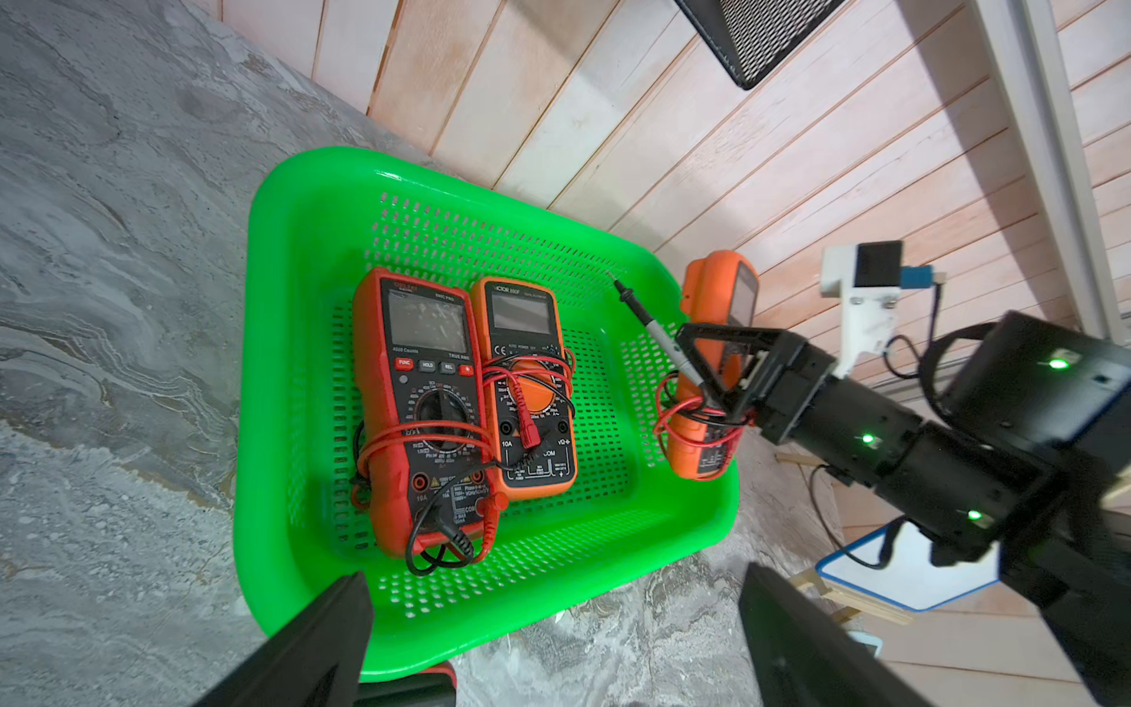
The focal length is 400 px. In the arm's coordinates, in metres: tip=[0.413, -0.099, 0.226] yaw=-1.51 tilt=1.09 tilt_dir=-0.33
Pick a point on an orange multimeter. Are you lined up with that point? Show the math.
Orange multimeter: at (720, 281)
Going straight down, the gripper lands at: (353, 587)
Error right in the picture ≈ 0.188 m
Error up in the picture ≈ 0.199 m
Picture right, in the arm's axes = (cos(yaw), sin(yaw)) = (cos(-1.51), sin(-1.51)) = (0.061, -0.998)
Picture up, in the arm's axes = (-sin(yaw), cos(yaw)) = (0.998, 0.061)
Move = error right × picture right + error up × picture up = 0.188 × (0.061, -0.998) + 0.199 × (0.998, 0.061) = (0.210, -0.175) m
Target = tip + move = (0.413, -0.099) + (0.210, -0.175) = (0.623, -0.274) m
Distance to move = √(0.210² + (-0.175)²) = 0.273 m
Lined up (within 0.02 m)? 0.273 ≥ 0.02, so no
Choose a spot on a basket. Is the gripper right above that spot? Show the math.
Basket: at (351, 210)
Going straight down, the gripper lands at: (353, 587)
Error right in the picture ≈ -0.062 m
Error up in the picture ≈ 0.200 m
Picture right, in the arm's axes = (cos(yaw), sin(yaw)) = (cos(-1.51), sin(-1.51)) = (0.061, -0.998)
Picture up, in the arm's axes = (-sin(yaw), cos(yaw)) = (0.998, 0.061)
Move = error right × picture right + error up × picture up = -0.062 × (0.061, -0.998) + 0.200 × (0.998, 0.061) = (0.196, 0.074) m
Target = tip + move = (0.413, -0.099) + (0.196, 0.074) = (0.609, -0.025) m
Distance to move = √(0.196² + 0.074²) = 0.210 m
Lined up (within 0.02 m)? 0.210 ≥ 0.02, so no
